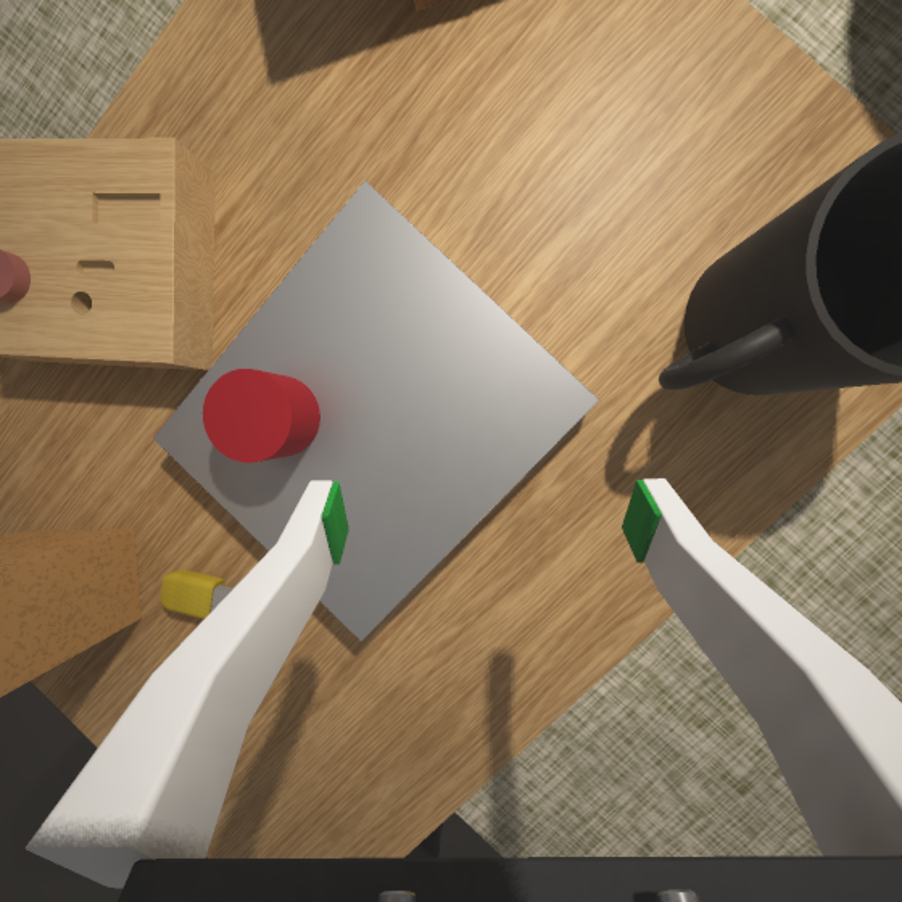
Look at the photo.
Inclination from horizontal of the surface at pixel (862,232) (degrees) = 90
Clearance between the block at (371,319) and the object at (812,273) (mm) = 28
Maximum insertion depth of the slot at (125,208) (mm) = 3
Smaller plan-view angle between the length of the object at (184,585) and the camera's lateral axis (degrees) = 11
